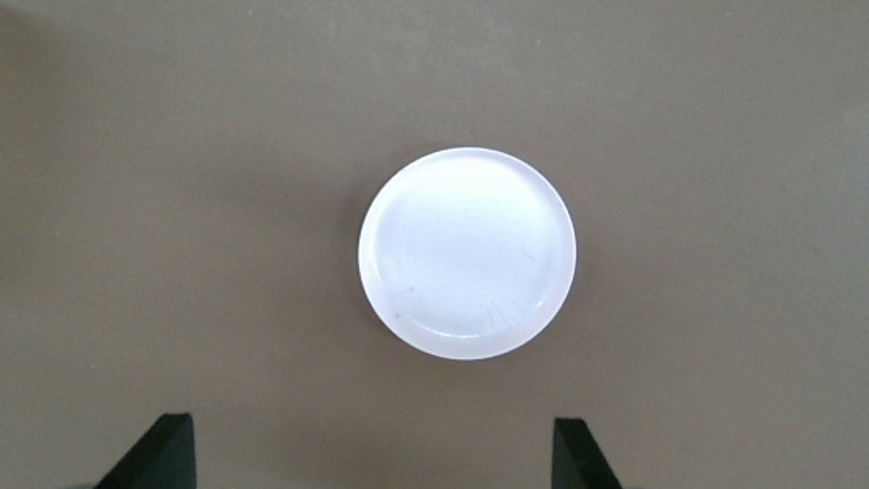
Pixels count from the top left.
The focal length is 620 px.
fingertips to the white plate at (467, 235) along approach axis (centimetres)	36.9
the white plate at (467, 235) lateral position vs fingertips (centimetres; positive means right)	5.5
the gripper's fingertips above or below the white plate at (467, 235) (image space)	below
